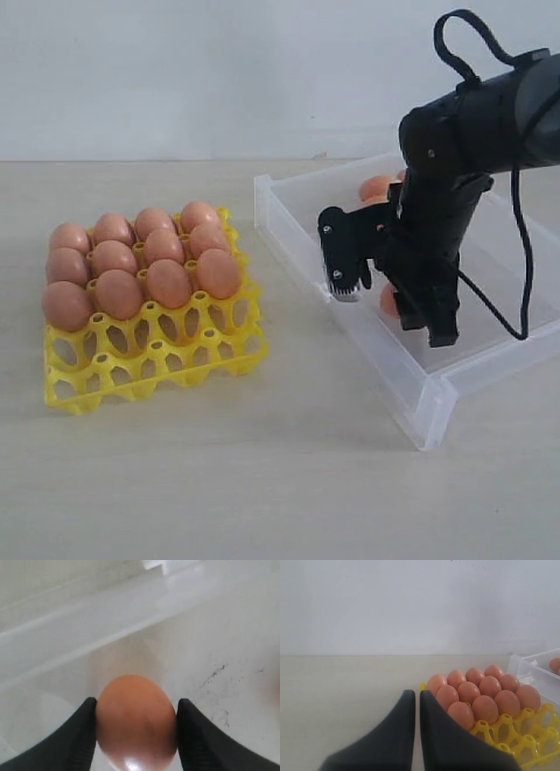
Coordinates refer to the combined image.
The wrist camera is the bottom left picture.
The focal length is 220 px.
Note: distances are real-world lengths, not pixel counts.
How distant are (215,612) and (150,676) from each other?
5.8cm

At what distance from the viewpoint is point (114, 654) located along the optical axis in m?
0.127

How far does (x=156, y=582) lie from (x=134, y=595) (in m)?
0.014

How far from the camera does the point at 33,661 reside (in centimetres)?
11.5

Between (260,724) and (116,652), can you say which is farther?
(260,724)

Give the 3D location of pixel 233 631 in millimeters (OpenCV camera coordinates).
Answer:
(64, -17, 148)

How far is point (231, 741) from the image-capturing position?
7.8cm

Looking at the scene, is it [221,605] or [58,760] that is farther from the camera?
[221,605]

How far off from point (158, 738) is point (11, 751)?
91 millimetres

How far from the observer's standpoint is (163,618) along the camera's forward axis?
0.129 meters

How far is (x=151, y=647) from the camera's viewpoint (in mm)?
133

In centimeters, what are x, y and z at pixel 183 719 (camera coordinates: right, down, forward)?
(2.1, 3.0, 10.3)

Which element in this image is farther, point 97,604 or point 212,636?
point 212,636

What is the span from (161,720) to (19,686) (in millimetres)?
78

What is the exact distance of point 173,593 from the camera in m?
0.125

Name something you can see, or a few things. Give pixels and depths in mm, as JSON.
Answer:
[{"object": "egg showed dark scuffs", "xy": [135, 720], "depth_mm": 104}]

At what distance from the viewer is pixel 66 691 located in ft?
0.415

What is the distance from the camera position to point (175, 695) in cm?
15.2
